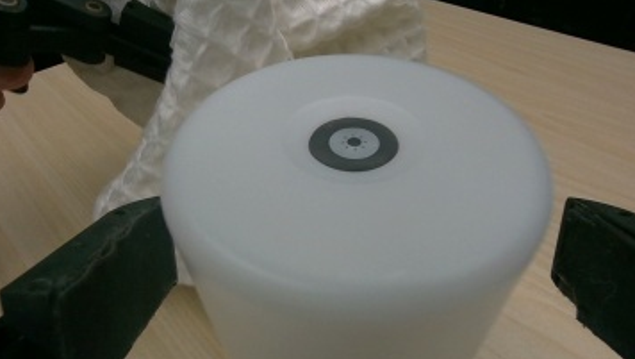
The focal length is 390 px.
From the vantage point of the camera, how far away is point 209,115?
9.1cm

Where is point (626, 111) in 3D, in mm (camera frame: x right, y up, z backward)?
(244, 53, -297)

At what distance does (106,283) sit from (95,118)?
29.1 centimetres

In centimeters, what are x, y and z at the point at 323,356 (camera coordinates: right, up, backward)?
(0.1, -3.0, -6.6)

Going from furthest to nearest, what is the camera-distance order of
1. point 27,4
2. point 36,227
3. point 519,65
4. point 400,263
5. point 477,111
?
point 519,65 → point 36,227 → point 27,4 → point 477,111 → point 400,263

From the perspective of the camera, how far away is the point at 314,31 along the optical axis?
0.142 m

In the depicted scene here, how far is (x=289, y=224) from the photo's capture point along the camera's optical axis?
0.219 ft

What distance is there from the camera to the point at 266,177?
75 mm

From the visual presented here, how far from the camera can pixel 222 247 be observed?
6.4 cm

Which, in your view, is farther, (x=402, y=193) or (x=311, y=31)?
(x=311, y=31)

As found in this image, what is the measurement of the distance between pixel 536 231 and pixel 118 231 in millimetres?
73

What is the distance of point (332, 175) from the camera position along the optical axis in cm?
7.6

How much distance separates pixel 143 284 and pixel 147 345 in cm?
12.3

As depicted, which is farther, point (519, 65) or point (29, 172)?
point (519, 65)

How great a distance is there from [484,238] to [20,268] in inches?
9.33

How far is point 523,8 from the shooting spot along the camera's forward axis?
184.1 centimetres

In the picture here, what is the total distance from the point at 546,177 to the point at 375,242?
0.125 feet

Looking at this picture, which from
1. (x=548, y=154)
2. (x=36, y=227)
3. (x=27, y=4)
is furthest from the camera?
(x=548, y=154)

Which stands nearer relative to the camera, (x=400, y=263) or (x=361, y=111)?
(x=400, y=263)

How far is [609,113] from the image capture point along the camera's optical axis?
0.295 meters

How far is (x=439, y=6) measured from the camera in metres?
0.467

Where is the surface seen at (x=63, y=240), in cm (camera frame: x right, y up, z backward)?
(-14.3, -3.4, -22.0)
